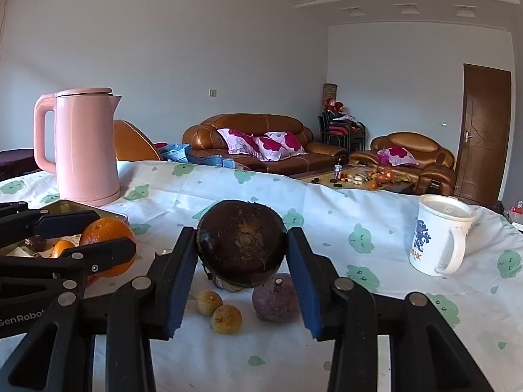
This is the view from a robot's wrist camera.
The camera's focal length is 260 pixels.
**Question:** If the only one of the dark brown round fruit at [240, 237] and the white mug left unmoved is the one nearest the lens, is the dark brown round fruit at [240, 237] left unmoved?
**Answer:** yes

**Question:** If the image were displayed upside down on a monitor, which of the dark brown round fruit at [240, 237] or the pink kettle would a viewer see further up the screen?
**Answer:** the dark brown round fruit

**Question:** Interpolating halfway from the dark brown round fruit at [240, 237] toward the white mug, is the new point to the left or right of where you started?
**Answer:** right

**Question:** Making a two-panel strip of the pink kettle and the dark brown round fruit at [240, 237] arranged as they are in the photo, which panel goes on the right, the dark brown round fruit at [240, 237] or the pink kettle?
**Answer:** the dark brown round fruit

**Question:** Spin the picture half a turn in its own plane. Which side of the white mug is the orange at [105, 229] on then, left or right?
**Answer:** right

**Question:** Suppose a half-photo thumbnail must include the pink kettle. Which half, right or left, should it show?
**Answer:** left

